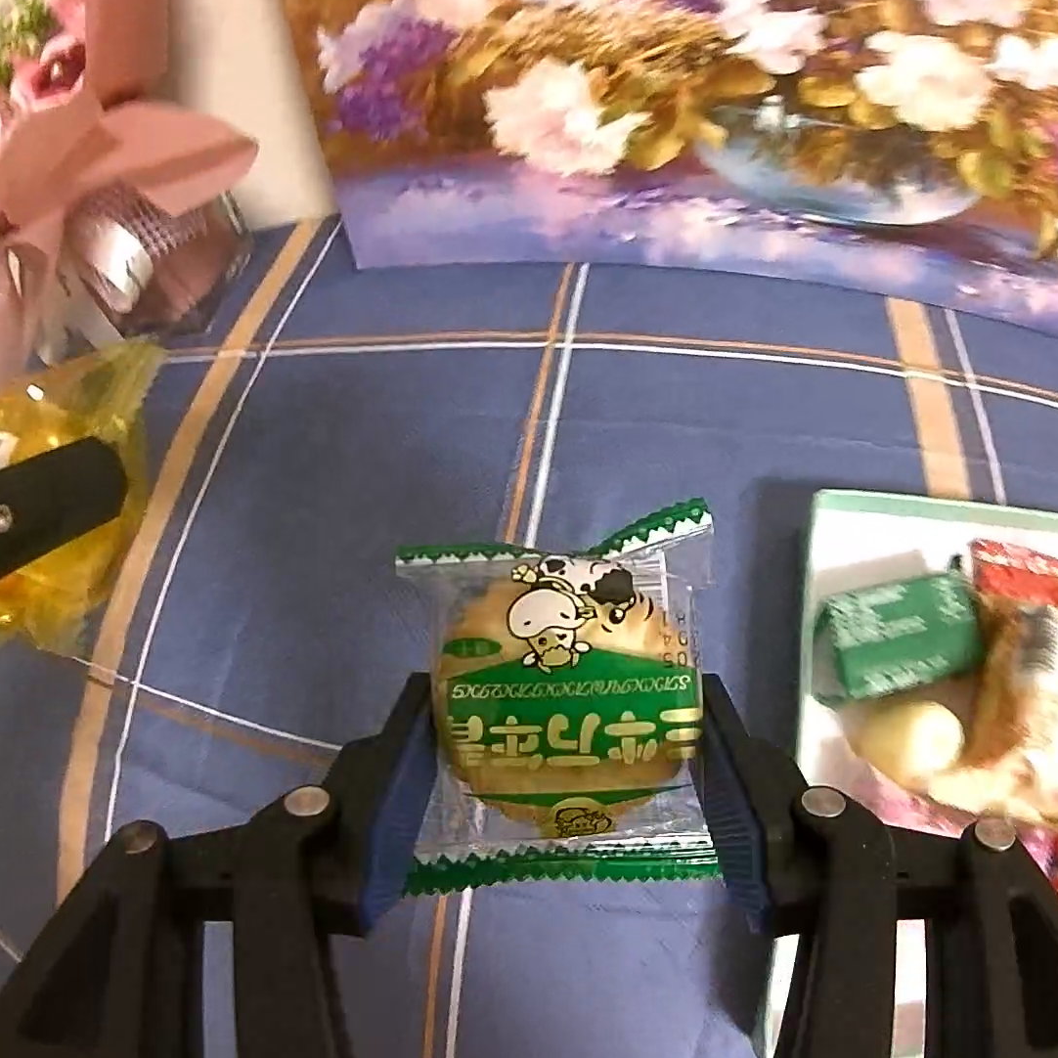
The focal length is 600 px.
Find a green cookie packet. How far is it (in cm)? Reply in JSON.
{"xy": [565, 662], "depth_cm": 10.1}
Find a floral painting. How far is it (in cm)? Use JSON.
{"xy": [669, 31], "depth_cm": 22.1}
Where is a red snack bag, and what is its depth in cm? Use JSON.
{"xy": [1005, 570], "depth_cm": 22.6}
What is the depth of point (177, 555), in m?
0.290
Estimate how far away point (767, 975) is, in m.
0.172
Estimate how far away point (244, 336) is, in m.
0.365
